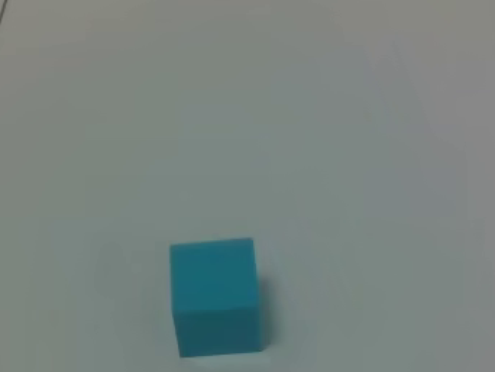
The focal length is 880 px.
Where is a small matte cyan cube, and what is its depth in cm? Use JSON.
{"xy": [214, 278], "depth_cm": 41.4}
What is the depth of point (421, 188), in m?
0.49
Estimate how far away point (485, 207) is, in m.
0.48
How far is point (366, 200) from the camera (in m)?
0.49
